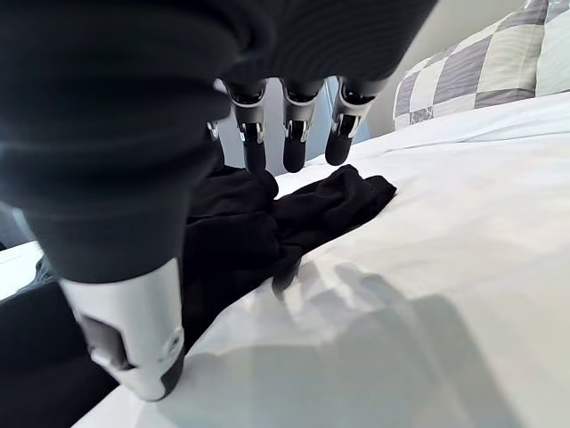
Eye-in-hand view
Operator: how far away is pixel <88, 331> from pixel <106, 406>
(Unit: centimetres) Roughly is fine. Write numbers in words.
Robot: seven centimetres
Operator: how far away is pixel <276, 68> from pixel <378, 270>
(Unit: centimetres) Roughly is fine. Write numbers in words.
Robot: eleven centimetres
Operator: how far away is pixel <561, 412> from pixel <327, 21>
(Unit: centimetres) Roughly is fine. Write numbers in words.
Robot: eleven centimetres
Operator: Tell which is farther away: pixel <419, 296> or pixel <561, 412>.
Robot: pixel <419, 296>
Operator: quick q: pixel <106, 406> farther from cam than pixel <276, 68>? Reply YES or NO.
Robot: YES
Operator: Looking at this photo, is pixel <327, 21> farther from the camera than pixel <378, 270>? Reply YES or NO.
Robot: NO
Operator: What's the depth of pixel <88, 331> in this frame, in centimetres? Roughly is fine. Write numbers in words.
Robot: eight centimetres
